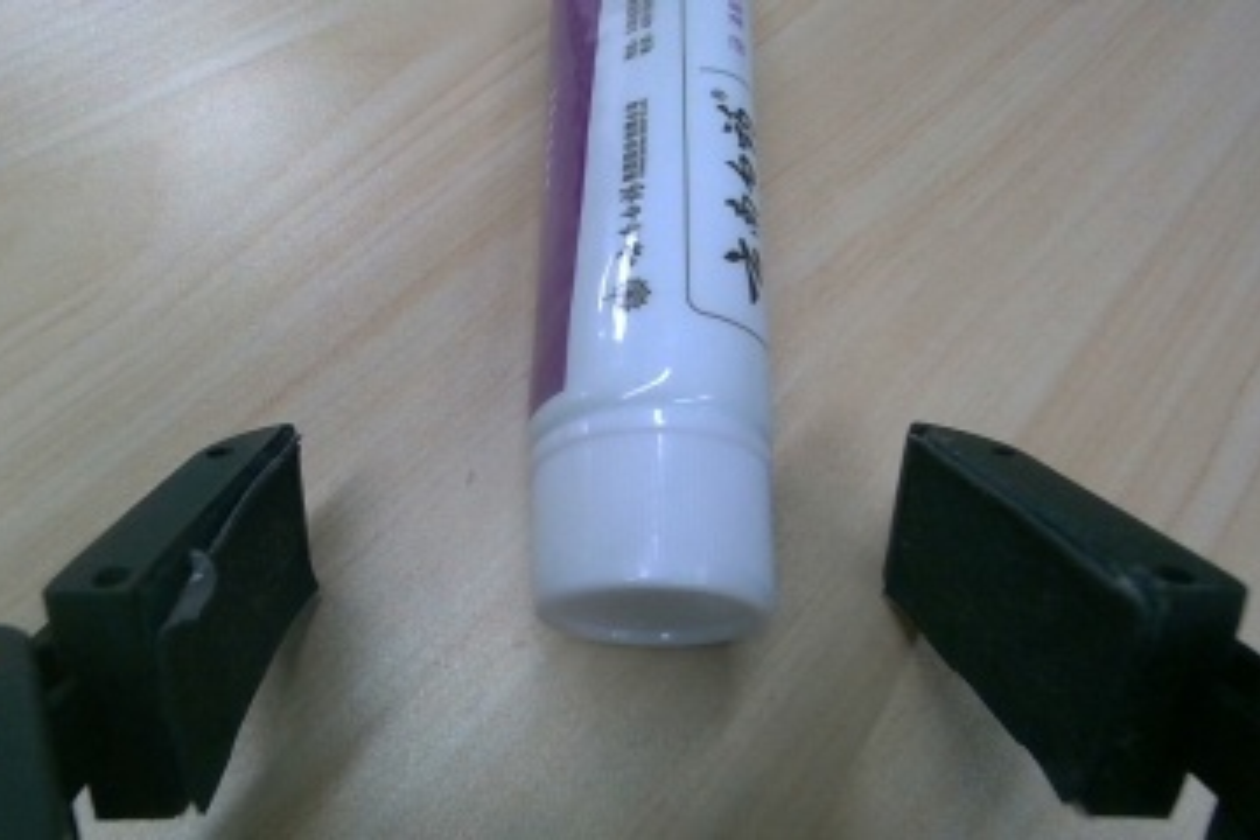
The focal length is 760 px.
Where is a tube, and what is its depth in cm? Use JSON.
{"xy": [652, 390], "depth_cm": 8.4}
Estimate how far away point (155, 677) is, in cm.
6.1
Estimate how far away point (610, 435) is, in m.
0.083
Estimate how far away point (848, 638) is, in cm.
10.1
